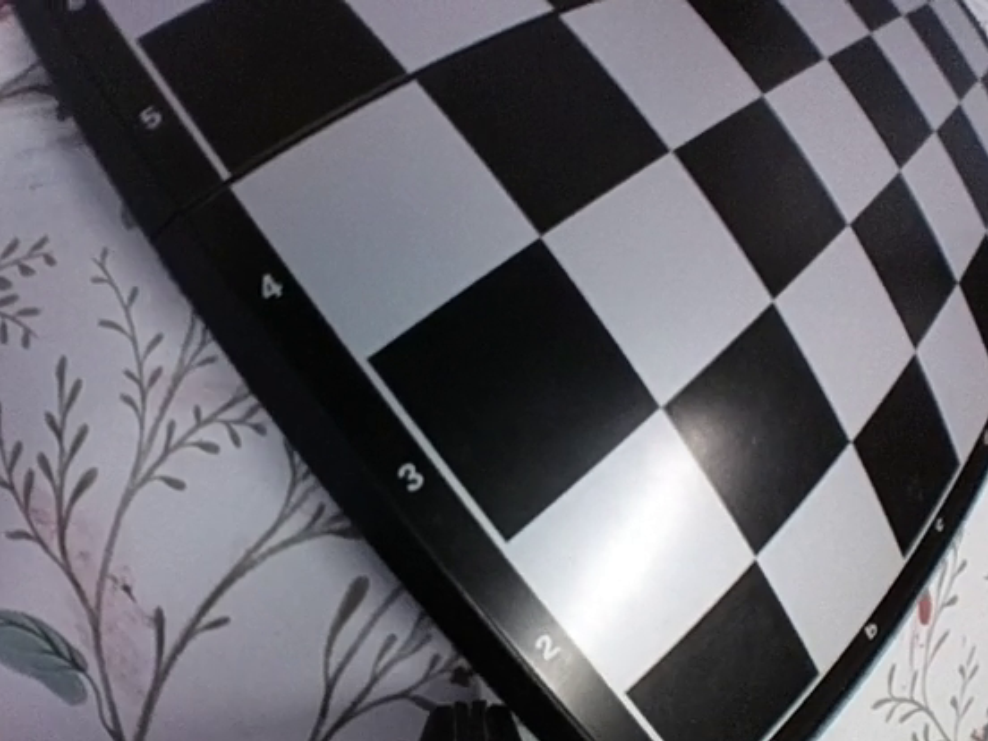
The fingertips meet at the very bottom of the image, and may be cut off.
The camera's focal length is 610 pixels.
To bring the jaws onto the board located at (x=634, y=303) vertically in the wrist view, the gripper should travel 0.062 metres up.
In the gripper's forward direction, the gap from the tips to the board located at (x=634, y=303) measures 0.039 metres.
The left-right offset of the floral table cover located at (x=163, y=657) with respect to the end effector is 0.049 metres to the left.
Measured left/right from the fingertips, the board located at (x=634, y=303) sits 0.028 metres to the right.
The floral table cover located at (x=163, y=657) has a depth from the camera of 0.084 metres.
